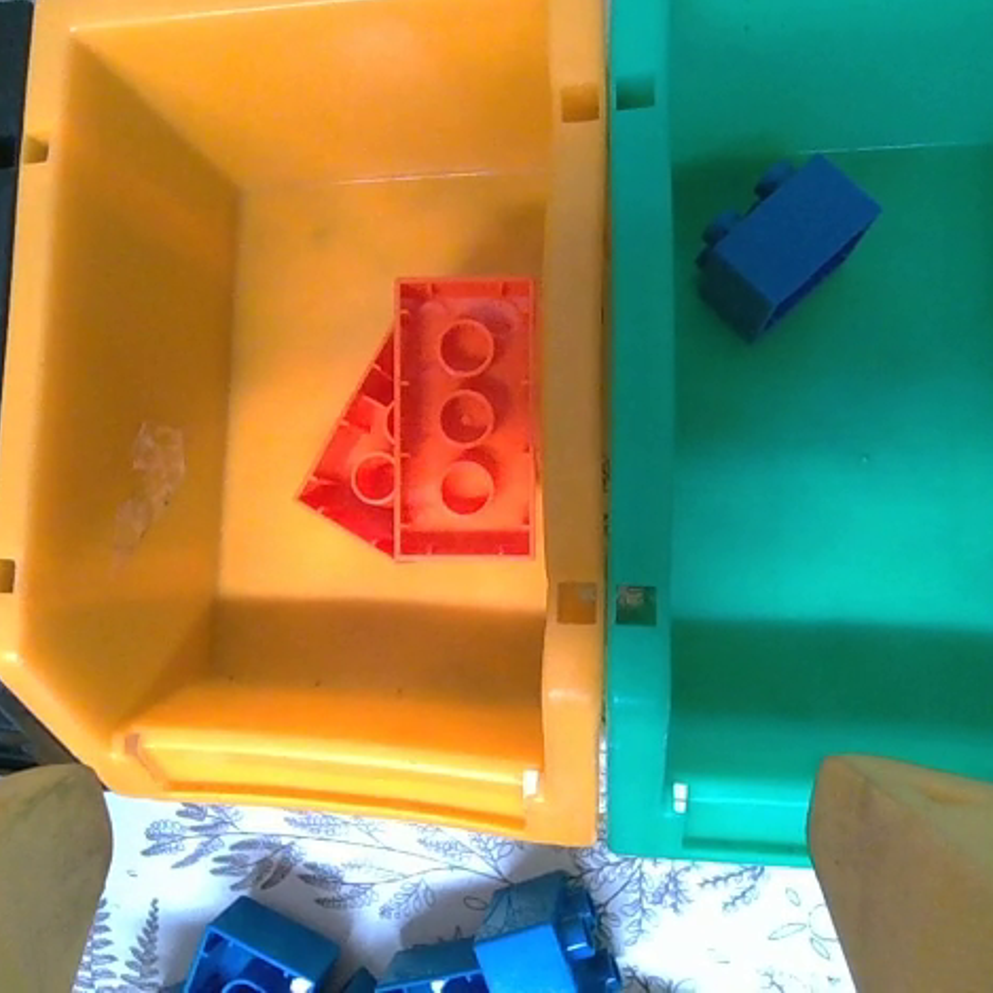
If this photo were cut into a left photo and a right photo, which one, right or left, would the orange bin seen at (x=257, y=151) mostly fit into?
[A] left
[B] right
A
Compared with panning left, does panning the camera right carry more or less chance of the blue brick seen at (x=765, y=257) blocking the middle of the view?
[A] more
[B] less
A
